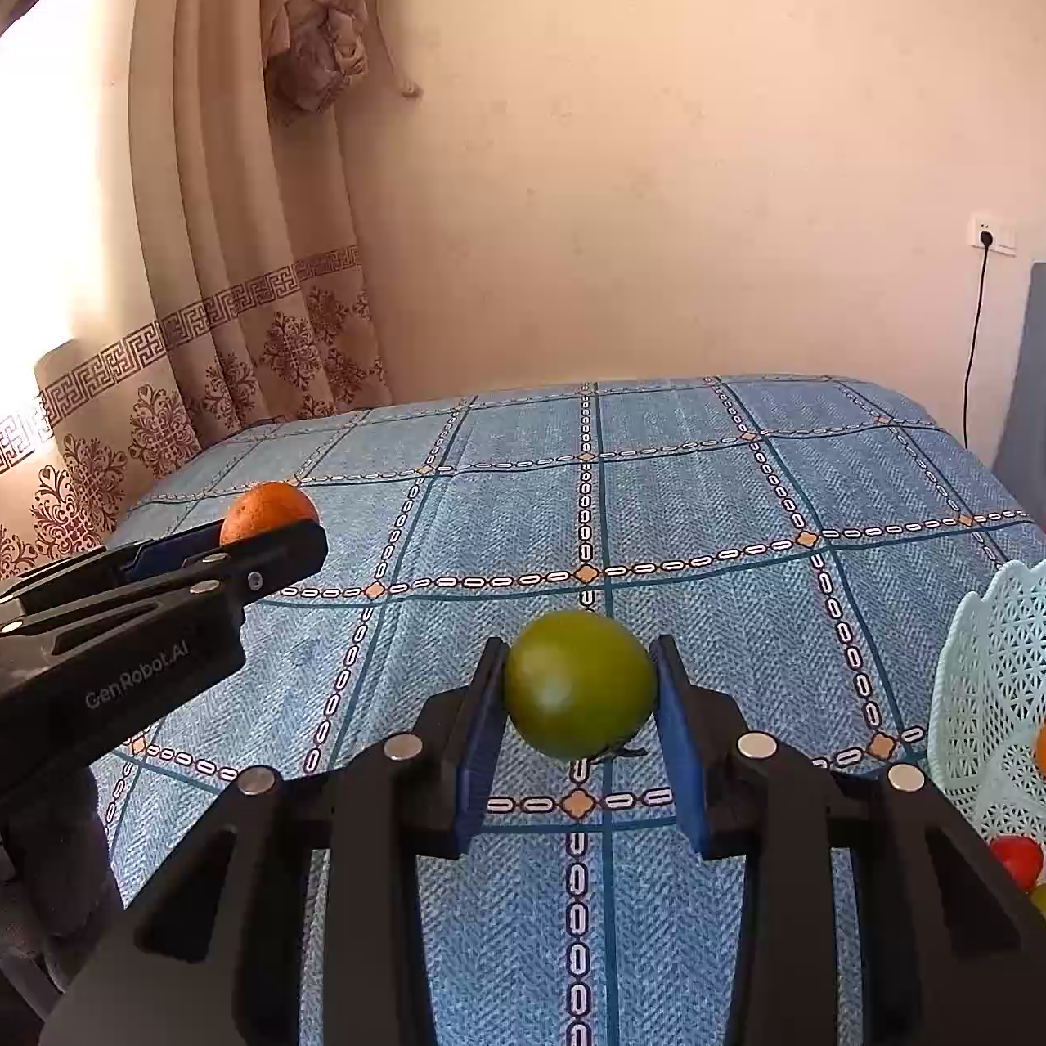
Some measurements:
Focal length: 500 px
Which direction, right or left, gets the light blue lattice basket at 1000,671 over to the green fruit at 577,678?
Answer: left
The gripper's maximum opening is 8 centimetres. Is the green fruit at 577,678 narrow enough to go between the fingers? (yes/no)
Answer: Yes
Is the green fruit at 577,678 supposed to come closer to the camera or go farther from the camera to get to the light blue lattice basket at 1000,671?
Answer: farther
